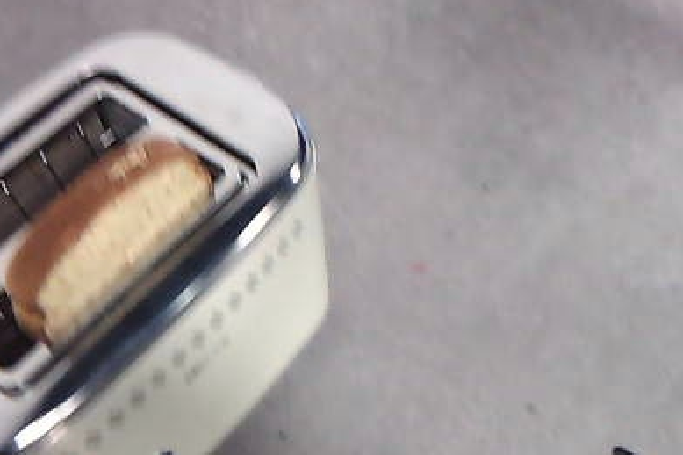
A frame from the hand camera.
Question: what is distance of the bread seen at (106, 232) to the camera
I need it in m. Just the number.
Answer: 0.330

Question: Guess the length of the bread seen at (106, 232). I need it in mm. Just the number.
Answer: 101

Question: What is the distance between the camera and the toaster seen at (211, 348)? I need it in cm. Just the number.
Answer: 41.4

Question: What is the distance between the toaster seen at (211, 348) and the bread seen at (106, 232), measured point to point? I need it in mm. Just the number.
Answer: 101

